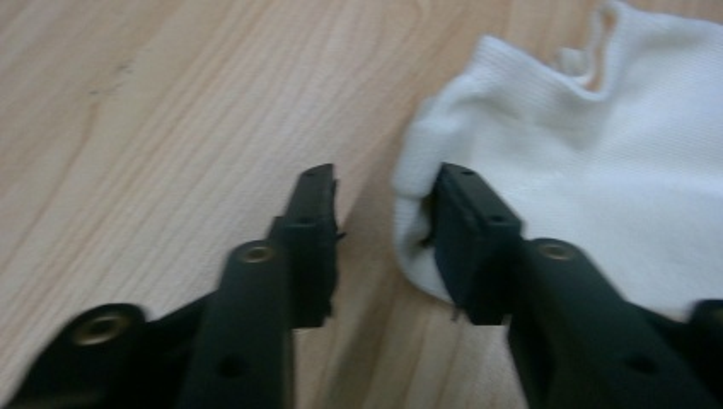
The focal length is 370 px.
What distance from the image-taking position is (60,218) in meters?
0.12

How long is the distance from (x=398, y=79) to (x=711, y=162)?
95 millimetres

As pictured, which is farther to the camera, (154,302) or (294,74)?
(294,74)

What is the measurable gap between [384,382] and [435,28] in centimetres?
12.4

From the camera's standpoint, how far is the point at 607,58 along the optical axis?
0.351ft

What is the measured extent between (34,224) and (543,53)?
0.605 feet

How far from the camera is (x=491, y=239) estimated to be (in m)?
0.07

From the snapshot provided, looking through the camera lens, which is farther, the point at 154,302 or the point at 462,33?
the point at 462,33

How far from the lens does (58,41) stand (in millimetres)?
141

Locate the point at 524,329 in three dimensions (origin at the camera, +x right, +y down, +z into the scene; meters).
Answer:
(0.030, 0.023, 0.067)

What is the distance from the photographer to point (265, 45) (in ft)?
0.45

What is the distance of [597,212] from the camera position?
0.325 ft

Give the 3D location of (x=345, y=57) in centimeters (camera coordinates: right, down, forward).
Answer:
(-0.6, -5.4, 13.6)

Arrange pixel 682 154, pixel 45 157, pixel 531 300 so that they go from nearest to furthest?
pixel 531 300
pixel 682 154
pixel 45 157

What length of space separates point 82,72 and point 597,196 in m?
0.18

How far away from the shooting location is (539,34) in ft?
0.45

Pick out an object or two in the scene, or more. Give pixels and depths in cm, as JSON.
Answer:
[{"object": "sock", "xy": [589, 145], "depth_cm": 10.5}]

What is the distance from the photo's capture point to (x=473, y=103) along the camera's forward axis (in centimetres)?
10.6
